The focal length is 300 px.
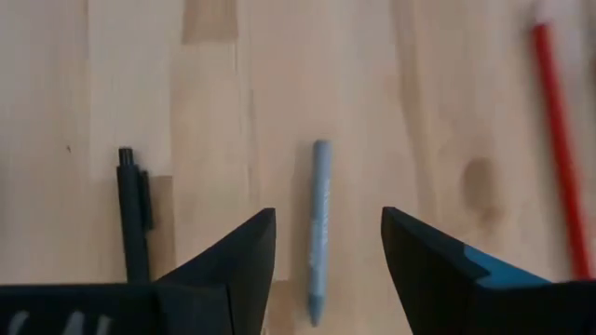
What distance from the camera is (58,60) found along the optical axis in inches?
5.98

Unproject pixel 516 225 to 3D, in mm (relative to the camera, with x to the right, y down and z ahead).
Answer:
(101, 27, 142)

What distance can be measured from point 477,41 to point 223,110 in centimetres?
13.1

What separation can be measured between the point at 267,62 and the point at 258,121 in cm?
3.0

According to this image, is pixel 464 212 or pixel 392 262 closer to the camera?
pixel 392 262

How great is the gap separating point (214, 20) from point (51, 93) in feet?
0.30

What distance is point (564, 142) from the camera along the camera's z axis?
14.4cm

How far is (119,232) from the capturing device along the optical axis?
14.5 cm

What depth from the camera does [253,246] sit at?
74 mm

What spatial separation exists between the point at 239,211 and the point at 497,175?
4.93 inches

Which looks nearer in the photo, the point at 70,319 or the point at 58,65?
the point at 70,319

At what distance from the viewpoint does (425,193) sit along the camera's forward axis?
0.471 feet

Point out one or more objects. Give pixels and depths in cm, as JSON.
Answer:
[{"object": "black pen", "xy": [132, 219], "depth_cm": 14.1}, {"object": "red pencil", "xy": [561, 140], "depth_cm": 14.4}, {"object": "grey crayon", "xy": [320, 228], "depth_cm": 14.2}]

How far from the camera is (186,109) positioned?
0.488 feet

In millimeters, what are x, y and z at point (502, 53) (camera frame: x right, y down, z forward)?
(99, -57, 148)

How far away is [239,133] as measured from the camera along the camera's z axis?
0.15m

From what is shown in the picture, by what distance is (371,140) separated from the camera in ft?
0.48

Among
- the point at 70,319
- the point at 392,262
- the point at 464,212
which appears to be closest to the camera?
the point at 70,319
